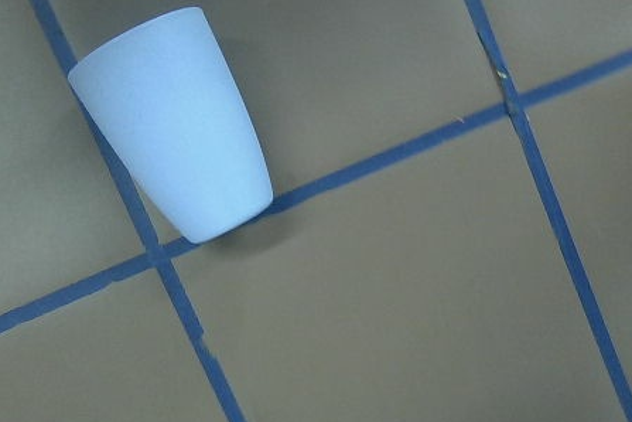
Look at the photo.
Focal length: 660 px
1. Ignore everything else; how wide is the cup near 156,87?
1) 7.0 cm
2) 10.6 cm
1
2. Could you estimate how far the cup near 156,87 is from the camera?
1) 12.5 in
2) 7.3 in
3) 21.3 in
1
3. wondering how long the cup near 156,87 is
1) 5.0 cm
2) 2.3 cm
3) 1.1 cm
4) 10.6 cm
4
